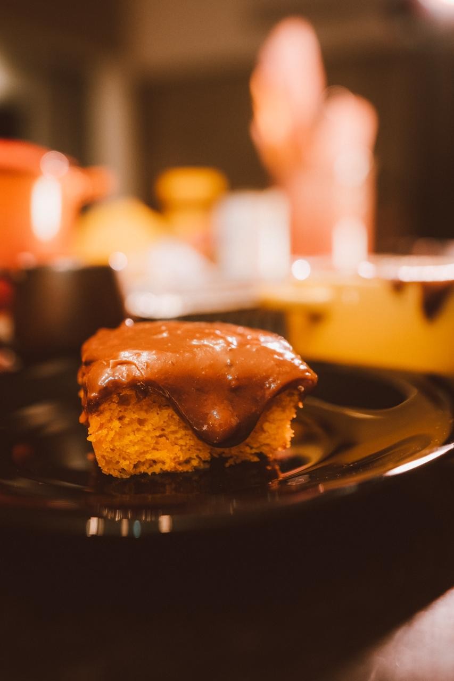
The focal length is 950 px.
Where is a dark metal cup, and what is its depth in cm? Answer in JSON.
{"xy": [63, 308], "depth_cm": 49.5}
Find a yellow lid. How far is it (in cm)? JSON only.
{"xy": [190, 186], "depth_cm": 90.2}
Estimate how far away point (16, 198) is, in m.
0.54
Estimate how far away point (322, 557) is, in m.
0.35
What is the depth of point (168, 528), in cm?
33.2
